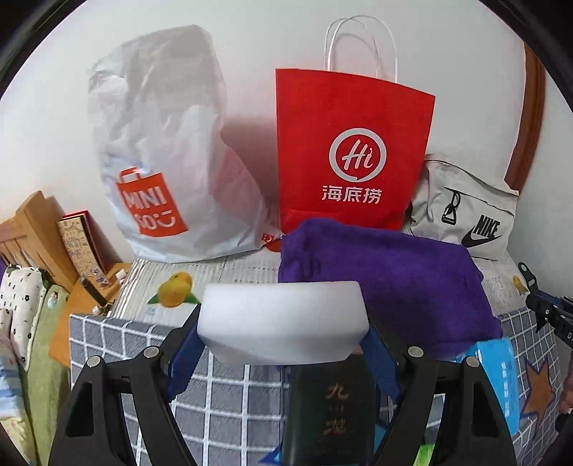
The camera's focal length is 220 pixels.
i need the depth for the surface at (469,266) 11.6 in
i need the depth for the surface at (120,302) 10.9 in
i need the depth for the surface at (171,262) 13.1 in
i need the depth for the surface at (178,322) 10.4 in
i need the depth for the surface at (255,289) 4.0 in
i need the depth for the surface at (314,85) 8.4 in
